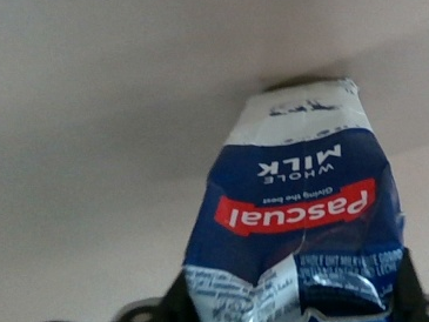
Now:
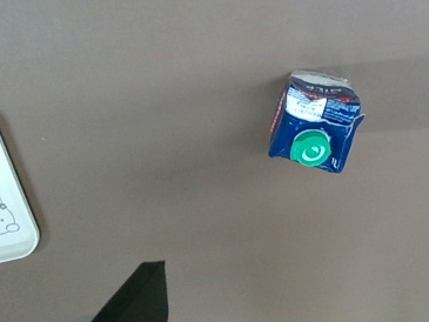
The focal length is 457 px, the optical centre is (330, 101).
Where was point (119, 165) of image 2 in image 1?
out of view
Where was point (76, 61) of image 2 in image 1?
out of view
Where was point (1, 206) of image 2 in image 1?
out of view
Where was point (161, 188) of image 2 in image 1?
[56, 256]
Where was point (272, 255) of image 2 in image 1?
hidden
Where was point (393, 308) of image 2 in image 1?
out of view
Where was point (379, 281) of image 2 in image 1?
out of view
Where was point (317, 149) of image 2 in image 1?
out of view
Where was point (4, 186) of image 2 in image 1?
out of view
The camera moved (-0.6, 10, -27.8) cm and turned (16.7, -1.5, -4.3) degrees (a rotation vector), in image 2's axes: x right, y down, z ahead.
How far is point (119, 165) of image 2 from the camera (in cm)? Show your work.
Match in image 1: out of view, so can't triangulate
Depth: about 60.4 cm
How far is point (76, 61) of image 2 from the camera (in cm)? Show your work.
Match in image 1: out of view, so can't triangulate
Depth: about 57.4 cm
